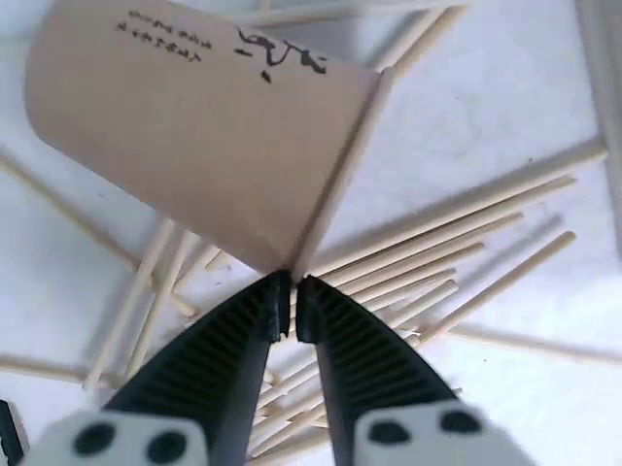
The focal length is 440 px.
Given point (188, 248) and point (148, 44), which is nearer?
point (148, 44)

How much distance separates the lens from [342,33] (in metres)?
0.164

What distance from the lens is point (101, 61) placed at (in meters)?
0.137

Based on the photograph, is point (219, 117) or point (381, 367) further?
point (219, 117)

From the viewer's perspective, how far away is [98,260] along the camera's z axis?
20.4 cm

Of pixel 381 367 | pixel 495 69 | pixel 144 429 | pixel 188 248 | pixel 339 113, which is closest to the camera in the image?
pixel 144 429

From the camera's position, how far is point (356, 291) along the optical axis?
204mm

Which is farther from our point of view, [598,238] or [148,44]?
[598,238]

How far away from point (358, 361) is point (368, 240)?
10.2 cm

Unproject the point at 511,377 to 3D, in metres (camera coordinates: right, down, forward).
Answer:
(0.105, 0.076, 0.225)

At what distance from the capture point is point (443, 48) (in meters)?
0.165

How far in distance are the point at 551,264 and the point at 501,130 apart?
6.8cm

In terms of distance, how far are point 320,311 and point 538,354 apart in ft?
0.511

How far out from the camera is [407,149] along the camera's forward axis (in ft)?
0.591

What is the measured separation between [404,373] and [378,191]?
0.345 feet

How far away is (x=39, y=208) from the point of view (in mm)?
195

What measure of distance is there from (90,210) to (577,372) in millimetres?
246

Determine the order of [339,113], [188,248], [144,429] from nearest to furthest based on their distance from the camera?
1. [144,429]
2. [339,113]
3. [188,248]

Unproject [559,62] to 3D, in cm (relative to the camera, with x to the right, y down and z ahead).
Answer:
(9.5, -6.2, 16.5)

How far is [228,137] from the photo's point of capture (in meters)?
0.131

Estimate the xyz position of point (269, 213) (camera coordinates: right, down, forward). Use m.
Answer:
(-0.011, -0.005, 0.133)

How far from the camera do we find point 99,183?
19.0 cm
